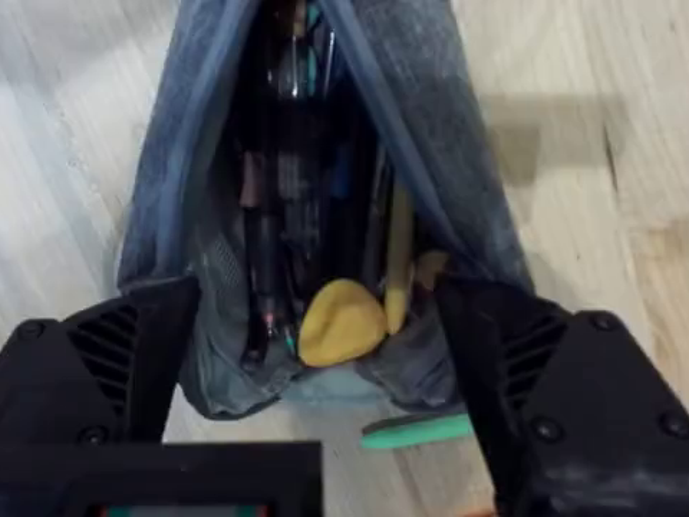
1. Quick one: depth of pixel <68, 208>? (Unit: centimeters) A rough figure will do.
25
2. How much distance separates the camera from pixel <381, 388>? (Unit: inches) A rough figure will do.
10
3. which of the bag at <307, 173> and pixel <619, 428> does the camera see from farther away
bag at <307, 173>
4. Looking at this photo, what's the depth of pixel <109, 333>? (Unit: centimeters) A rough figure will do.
14
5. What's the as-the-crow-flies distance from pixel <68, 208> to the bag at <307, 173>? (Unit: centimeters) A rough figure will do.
13
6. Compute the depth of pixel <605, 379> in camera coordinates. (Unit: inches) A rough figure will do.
5
